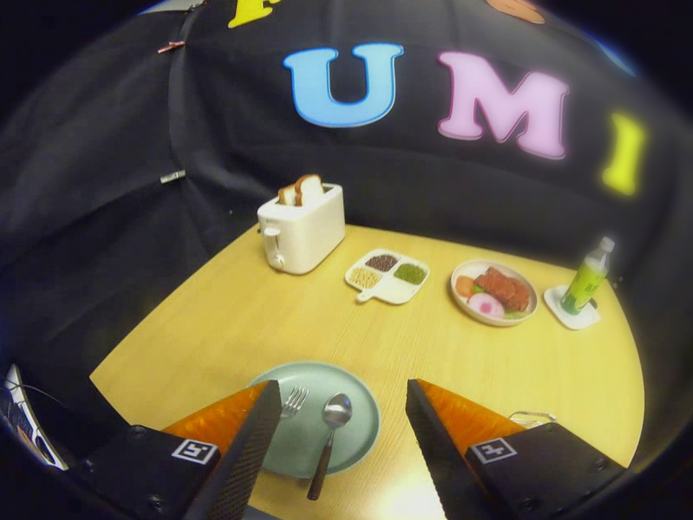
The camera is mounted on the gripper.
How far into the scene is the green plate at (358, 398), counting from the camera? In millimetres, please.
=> 327
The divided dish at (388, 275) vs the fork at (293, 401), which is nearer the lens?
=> fork
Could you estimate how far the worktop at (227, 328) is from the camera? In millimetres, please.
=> 465
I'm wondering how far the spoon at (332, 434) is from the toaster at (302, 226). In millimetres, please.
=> 435
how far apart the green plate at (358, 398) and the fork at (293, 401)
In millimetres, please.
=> 95
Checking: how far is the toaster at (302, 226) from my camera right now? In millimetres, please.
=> 541
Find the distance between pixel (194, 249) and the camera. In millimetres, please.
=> 1001
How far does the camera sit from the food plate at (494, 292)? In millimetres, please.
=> 500
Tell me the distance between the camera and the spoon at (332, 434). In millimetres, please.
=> 277
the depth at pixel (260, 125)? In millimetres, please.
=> 731
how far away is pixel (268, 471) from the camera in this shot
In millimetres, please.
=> 219
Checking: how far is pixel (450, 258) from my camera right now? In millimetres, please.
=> 681
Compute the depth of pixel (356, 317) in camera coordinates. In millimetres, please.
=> 490
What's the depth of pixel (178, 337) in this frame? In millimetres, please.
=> 436
